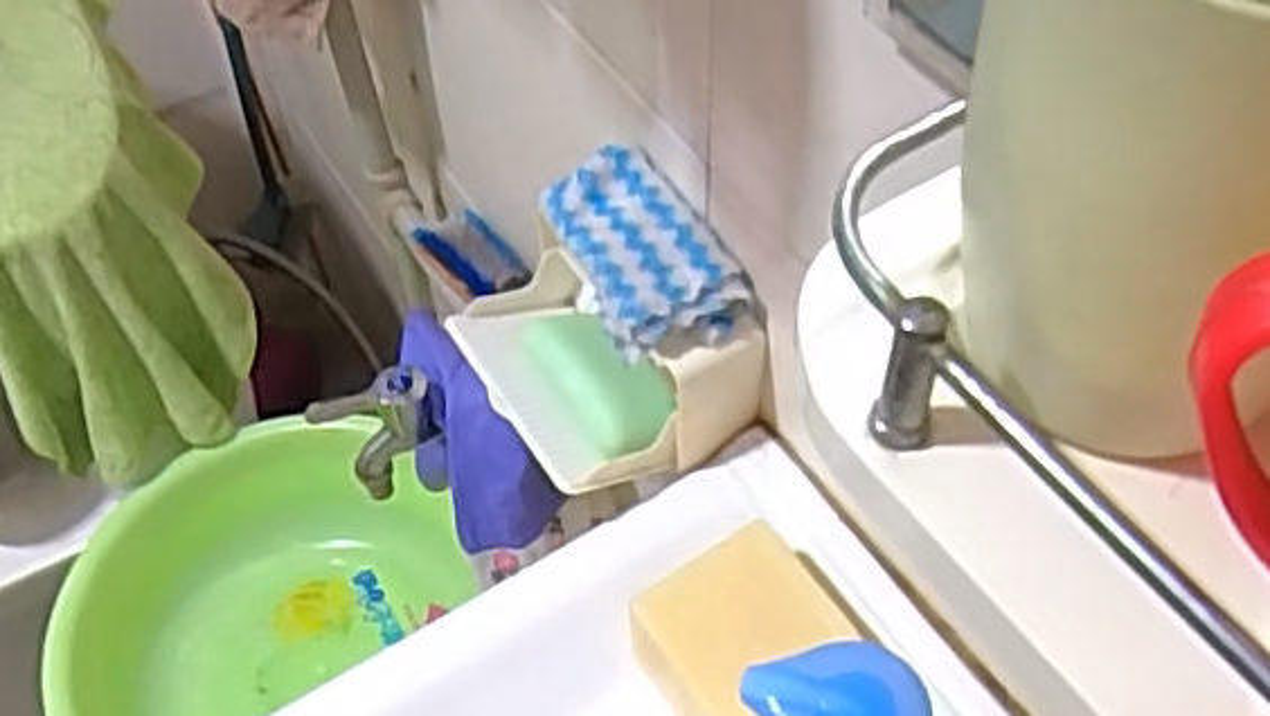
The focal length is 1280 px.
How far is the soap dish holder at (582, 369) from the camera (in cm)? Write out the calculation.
Opposite edges: (546, 226), (728, 438)
Real span ~ 12.7 cm
Span in the image = sqrt((728 - 546)**2 + (438 - 226)**2) = 279 px
Distance = focal length * real span / span in the image = 1280 * 12.7 / 279 = 58.3 cm
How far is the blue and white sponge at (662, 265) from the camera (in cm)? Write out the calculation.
Opposite edges: (590, 156), (722, 345)
Real span ~ 9.7 cm
Span in the image = sqrt((722 - 590)**2 + (345 - 156)**2) = 231 px
Distance = focal length * real span / span in the image = 1280 * 9.7 / 231 = 53.7 cm
